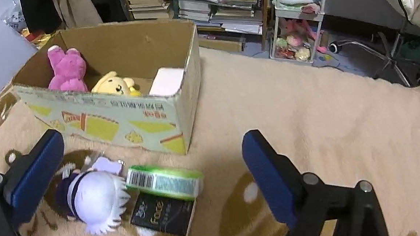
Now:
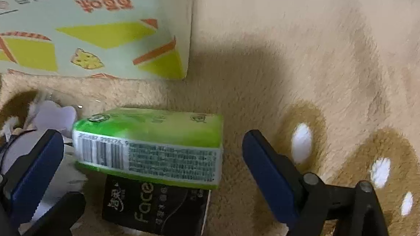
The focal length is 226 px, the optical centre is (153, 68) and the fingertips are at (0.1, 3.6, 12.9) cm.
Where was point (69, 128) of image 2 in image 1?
[118, 172]
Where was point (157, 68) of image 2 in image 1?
[171, 146]
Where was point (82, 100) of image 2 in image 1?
[125, 159]
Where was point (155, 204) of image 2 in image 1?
[163, 213]
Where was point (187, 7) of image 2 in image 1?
[191, 115]
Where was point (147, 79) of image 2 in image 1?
[165, 152]
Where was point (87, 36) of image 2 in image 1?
[140, 125]
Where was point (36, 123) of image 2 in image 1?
[95, 168]
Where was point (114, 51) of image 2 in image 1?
[151, 134]
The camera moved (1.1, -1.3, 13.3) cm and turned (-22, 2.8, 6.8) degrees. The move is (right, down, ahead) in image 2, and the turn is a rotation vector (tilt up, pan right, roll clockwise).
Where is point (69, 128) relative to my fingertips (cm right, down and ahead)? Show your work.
Match in image 1: (118, 172)
Lens distortion: significant, but it mostly cancels in the depth
Without the rotation = (118, 172) rotated by (22, -2.8, -6.8) degrees = (117, 83)
Parallax in x = 117 - 69 = 48 px
Pixels from centre = 117 - 153 = -36 px
Depth = (focal length * move right - pixels from centre * move ahead) / parallax = (226 * 1.1 - (-36) * 13.3) / 48 = (248.6 - (-478.8)) / 48 = 727.4 / 48 = 15.2 cm
Right of the camera: about -6.1 cm
Down from the camera: about 4.4 cm
Offset = (right, down, depth) - fingertips = (-6.1, 4.4, 15.2) - (0.1, 3.6, 12.9) = (-6.2, 0.8, 2.3) cm
Would closing now pinch that exact spot? no
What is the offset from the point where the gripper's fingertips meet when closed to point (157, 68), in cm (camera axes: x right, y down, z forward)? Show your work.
Match in image 1: (171, 146)
Lens distortion: too large to triangulate
Depth: about 14.4 cm
Right of the camera = (x - centre x) * depth / focal length = (157 - 153) * 14.4 / 226 = 0.3 cm
Down from the camera = (y - centre y) * depth / focal length = (68 - 68) * 14.4 / 226 = 0.0 cm
Offset = (right, down, depth) - fingertips = (0.3, 0.0, 14.4) - (0.1, 3.6, 12.9) = (0.2, -3.6, 1.5) cm
Would closing now pinch that exact spot? no
